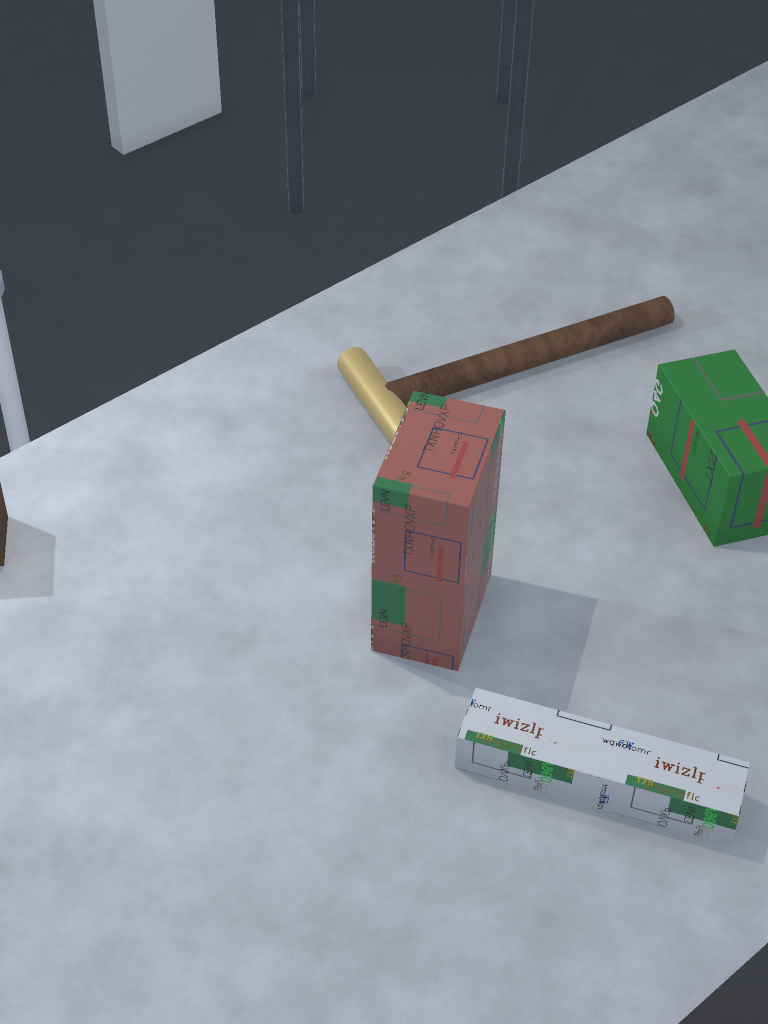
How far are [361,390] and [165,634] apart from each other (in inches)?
10.88

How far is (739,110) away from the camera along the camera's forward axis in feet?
5.357

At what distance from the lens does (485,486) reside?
41.67 inches

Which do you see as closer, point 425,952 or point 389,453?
point 425,952

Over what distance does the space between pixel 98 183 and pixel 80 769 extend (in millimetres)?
2064

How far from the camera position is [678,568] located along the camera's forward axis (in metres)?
1.199

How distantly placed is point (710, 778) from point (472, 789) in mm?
154

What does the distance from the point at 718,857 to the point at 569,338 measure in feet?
1.595

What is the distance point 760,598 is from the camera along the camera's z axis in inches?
46.45

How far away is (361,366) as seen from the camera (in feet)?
4.308

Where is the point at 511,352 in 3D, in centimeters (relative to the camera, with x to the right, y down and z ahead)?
(10.5, -13.1, 133.0)

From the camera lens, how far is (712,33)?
3354 mm

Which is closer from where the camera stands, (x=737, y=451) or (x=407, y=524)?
(x=407, y=524)

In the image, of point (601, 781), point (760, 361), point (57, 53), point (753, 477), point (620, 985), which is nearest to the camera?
point (620, 985)

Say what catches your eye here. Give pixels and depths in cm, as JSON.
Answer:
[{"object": "hammer", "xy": [493, 361], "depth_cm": 132.4}]

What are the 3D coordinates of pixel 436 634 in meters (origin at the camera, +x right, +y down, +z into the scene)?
(0.036, 0.084, 1.107)

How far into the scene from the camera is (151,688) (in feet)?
3.662

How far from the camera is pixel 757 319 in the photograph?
1402mm
